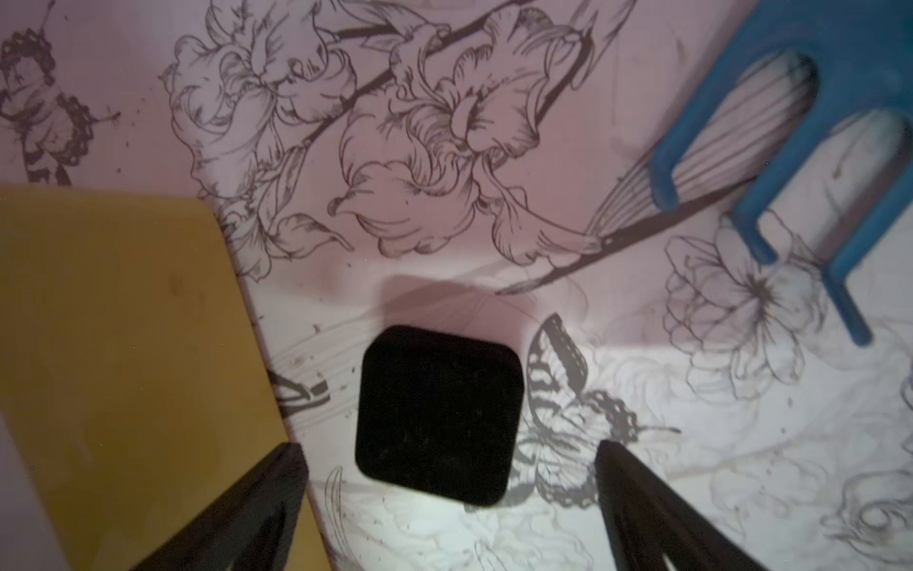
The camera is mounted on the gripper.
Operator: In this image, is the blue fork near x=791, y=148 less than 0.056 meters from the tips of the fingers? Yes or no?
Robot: no
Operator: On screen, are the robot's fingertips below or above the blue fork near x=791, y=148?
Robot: below
